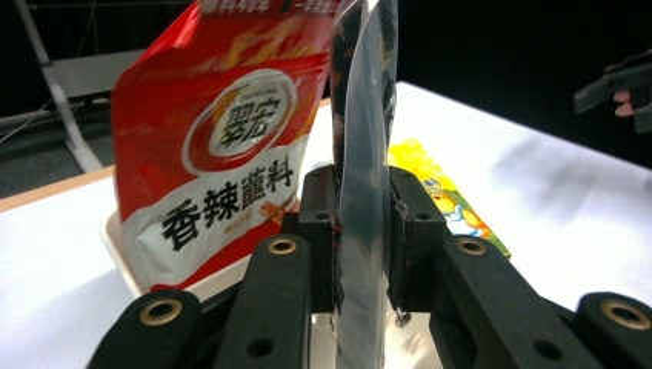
What's the z-distance of the surface at (246,53) from the camera (cm)? -> 13.9 cm.
How far does the surface at (169,82) sit from the surface at (139,120) (cm)? -> 1.9 cm.
how far behind the surface at (323,303), depth-wise, is the surface at (169,82) (cm)? -> 3.7 cm.
How much distance separates the camera from the surface at (48,54) (cm)? -> 135.2 cm.
the surface at (26,94) vs the surface at (16,288), which is further away -> The surface at (26,94).
What is the true 3D distance from the surface at (48,54) to the surface at (246,53) (cm)? -> 170.5 cm.
